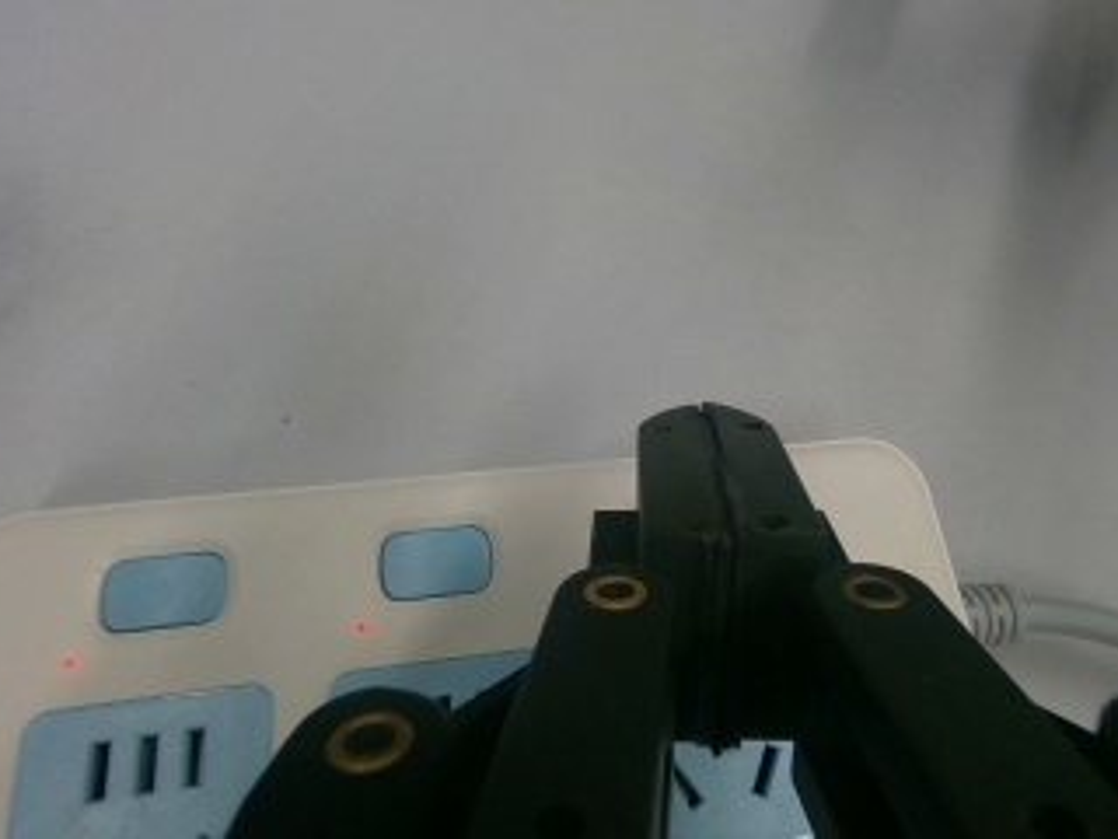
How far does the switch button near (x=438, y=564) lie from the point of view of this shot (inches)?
5.0 inches
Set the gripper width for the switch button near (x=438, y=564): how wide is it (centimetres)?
1.1 centimetres
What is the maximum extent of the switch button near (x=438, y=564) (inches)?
0.7 inches
